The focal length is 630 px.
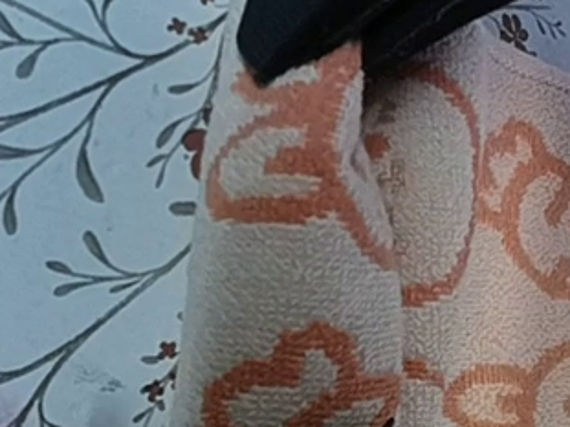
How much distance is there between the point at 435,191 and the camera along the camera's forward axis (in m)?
0.132

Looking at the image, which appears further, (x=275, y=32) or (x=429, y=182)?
(x=429, y=182)

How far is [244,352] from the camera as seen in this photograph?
0.095 metres

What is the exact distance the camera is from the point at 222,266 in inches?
3.87

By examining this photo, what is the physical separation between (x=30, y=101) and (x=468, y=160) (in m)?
0.095

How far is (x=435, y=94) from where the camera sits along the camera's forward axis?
5.18 inches

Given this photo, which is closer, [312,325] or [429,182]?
[312,325]

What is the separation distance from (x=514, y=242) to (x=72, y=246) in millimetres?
102

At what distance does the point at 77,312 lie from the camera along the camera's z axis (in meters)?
0.113

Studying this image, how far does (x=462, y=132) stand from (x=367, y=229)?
49 millimetres

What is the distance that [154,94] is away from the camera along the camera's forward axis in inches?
4.85

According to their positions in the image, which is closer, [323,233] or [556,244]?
[323,233]

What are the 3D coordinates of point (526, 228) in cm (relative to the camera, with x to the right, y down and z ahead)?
(6.1, 0.5, 15.0)

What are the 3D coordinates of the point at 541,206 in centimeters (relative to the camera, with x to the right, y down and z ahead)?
(6.7, -0.1, 15.4)

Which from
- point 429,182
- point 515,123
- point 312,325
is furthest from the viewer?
point 515,123

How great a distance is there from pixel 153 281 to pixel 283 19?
0.184 feet

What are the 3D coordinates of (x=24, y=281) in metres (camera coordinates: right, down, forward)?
(-0.048, 0.013, 0.109)

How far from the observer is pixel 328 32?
9.6 cm

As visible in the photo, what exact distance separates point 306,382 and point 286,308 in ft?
0.039

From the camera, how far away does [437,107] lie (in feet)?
0.432

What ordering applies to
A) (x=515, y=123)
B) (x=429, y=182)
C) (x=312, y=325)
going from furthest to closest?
(x=515, y=123), (x=429, y=182), (x=312, y=325)

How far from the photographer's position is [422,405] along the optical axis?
0.426ft

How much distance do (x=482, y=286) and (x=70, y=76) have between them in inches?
4.03
